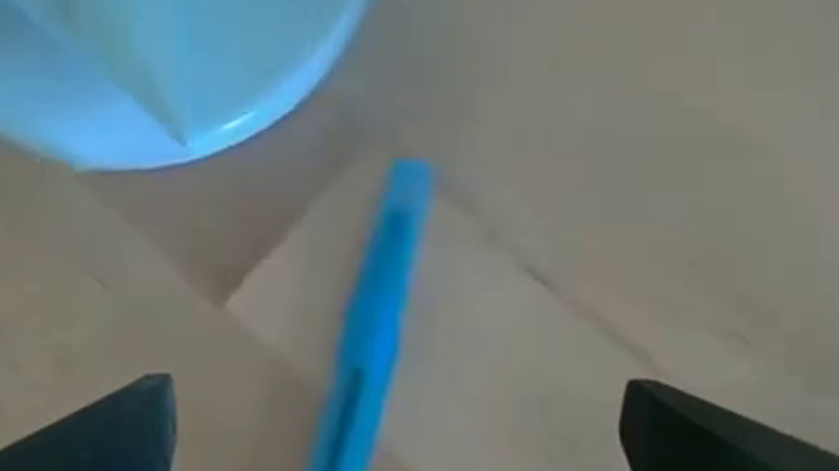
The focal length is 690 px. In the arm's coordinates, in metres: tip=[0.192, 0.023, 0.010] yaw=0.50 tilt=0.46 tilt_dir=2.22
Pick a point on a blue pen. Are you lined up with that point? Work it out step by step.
Blue pen: at (343, 419)
Going straight down, the gripper lands at: (409, 404)
Gap right in the image ≈ -0.013 m
Gap up in the image ≈ -0.002 m
Image right, in the arm's axes = (cos(yaw), sin(yaw)) = (cos(0.50), sin(0.50)) = (0.878, 0.479)
Image up, in the arm's axes = (-sin(yaw), cos(yaw)) = (-0.479, 0.878)
Move = gap right * image right + gap up * image up = -0.013 * (0.878, 0.479) + (-0.002) * (-0.479, 0.878) = (-0.010, -0.008) m
Target = tip + move = (0.192, 0.023) + (-0.010, -0.008) = (0.182, 0.015) m
Distance to move = sqrt((-0.010)^2 + (-0.008)^2) = 0.013 m
Lined up (within 0.02 m)? 0.013 < 0.02, so yes
